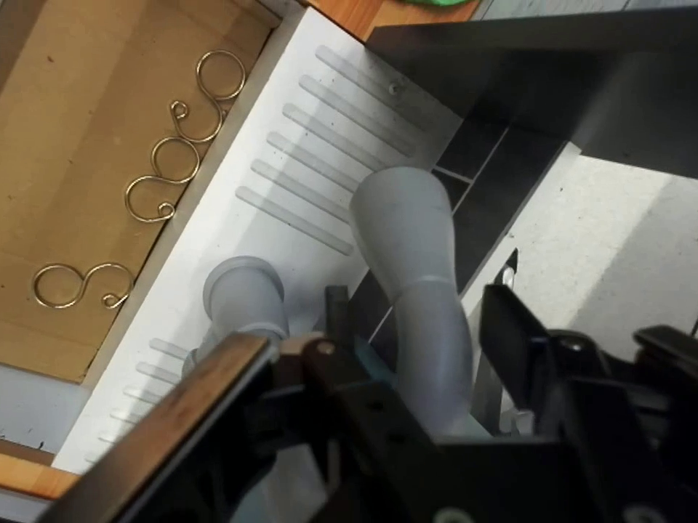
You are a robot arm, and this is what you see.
What is the distance between the camera and the spot at pixel (133, 139)? Use mm.
Answer: approx. 374 mm
Along the optical axis, what's the offset from the spot at pixel (638, 428) to the spot at pixel (1, 232)? Use mm.
Answer: approx. 275 mm
Say whether the spot at pixel (246, 110) is located less than 210 mm from the camera that shot this.
Answer: no
